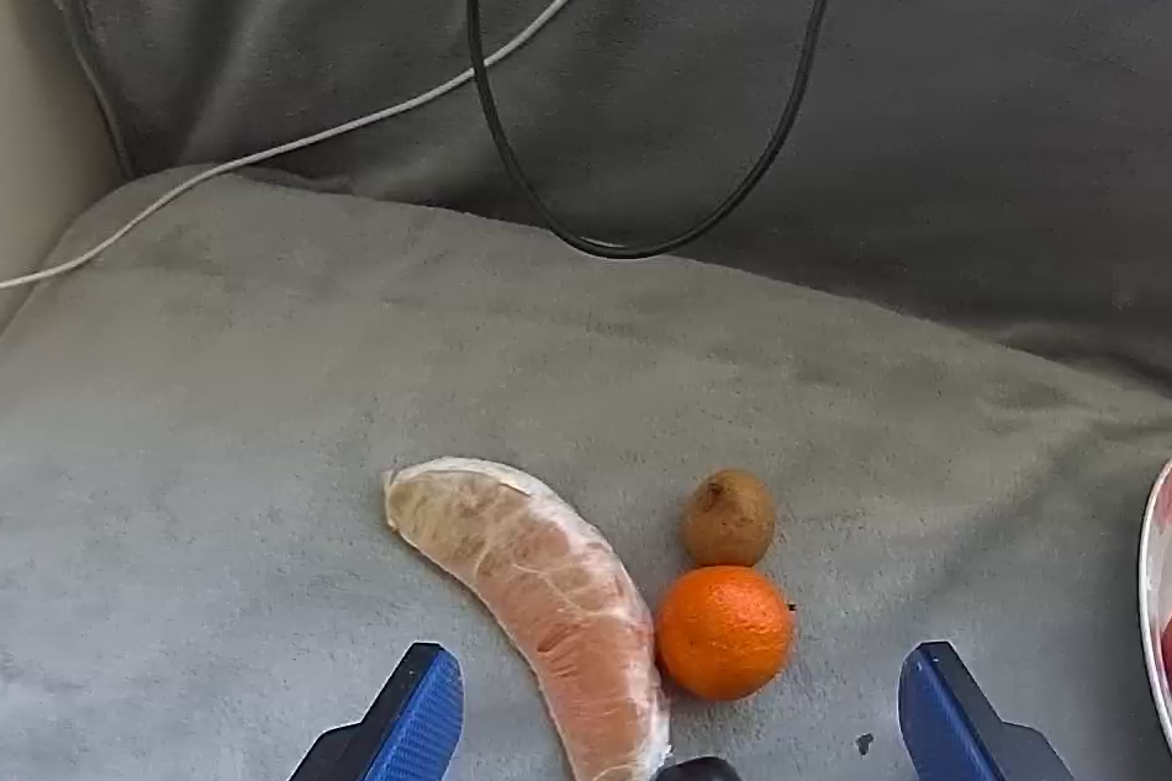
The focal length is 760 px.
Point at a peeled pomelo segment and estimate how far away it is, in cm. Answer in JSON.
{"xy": [555, 584], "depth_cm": 19.6}
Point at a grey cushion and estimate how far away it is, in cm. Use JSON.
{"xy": [157, 579], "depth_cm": 18.2}
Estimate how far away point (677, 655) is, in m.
0.195
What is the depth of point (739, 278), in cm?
27.9
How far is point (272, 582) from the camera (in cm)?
19.1
